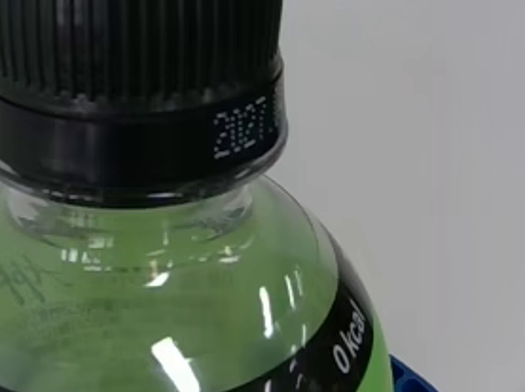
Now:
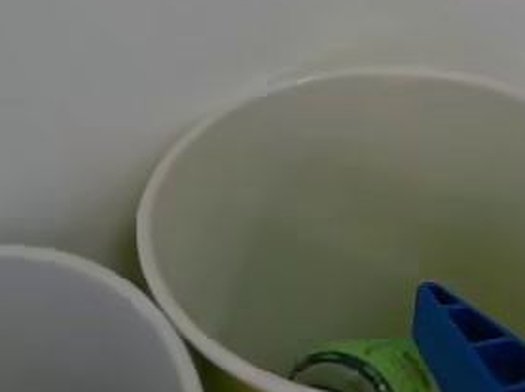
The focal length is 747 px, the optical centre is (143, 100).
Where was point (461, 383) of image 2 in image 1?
on the gripper
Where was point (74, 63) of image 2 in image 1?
out of view
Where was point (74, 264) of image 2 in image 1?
out of view
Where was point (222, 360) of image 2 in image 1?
out of view
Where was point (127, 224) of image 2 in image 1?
out of view
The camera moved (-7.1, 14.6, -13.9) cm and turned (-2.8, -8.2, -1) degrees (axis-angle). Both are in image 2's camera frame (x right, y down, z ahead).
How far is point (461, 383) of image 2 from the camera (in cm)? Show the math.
Match in image 1: it moves with the camera, so can't triangulate
Depth ≈ 12.4 cm
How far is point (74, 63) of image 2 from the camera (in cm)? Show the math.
Match in image 1: out of view, so can't triangulate
Depth ≈ 33.7 cm
